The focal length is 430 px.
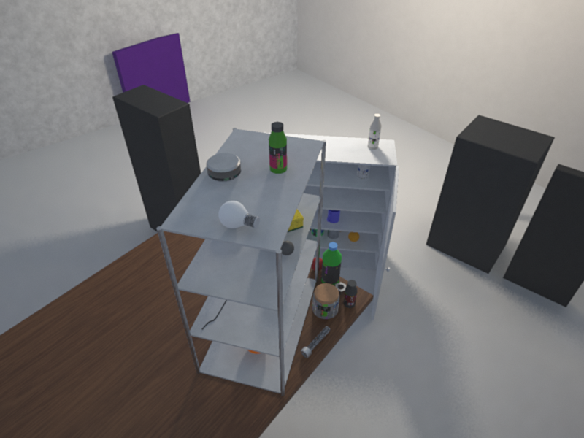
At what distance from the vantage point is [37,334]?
142.2 centimetres

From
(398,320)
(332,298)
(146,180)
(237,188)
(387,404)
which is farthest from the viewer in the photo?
(146,180)

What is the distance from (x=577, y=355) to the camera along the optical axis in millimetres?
2303

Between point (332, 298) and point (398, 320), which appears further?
point (398, 320)

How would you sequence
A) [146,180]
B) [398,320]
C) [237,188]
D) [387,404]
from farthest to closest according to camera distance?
[146,180] > [398,320] > [387,404] > [237,188]

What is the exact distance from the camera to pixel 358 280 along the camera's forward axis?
270.7 cm

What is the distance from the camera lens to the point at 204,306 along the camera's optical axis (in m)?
1.258

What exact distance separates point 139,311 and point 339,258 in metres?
0.725

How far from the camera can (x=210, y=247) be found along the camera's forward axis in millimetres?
1167

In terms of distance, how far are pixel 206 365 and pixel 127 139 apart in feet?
5.694

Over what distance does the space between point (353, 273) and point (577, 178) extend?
4.342ft

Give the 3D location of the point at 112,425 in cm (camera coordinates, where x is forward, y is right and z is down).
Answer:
(119.6, -50.2, 58.0)

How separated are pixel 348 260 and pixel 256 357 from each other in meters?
1.556

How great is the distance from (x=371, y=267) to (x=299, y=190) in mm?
1854

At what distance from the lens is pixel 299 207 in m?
1.297

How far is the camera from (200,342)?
4.590 feet

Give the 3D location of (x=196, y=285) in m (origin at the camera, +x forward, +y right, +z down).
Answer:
(1.065, -0.238, 0.165)

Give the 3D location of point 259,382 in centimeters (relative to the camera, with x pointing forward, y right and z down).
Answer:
(128.7, -9.8, 49.4)

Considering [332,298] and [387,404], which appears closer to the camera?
[332,298]

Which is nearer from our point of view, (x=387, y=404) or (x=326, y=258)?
(x=326, y=258)

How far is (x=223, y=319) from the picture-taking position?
122.4 centimetres

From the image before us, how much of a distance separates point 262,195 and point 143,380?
0.724 m

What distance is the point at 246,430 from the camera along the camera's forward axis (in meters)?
1.187
